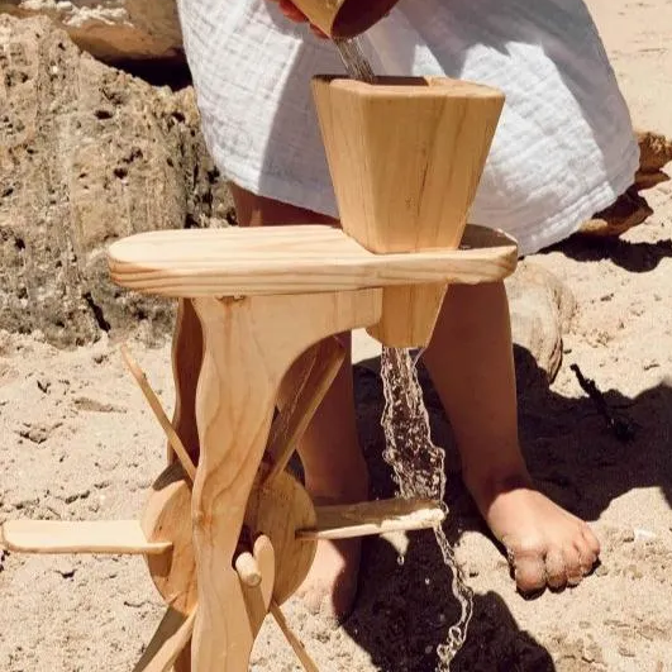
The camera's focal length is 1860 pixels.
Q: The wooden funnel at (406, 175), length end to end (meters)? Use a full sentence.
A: The physical length of the wooden funnel at (406, 175) comes to roughly 0.17 meters.
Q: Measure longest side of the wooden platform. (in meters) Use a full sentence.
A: In the real world, the longest dimension of the wooden platform is about 0.26 meters.
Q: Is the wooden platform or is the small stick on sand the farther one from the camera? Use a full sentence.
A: Ranking the wooden platform and the small stick on sand by depth, the farther comes out as the small stick on sand.
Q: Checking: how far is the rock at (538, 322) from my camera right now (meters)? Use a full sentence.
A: Seen from the camera, the rock at (538, 322) lies at a depth of 2.04 meters.
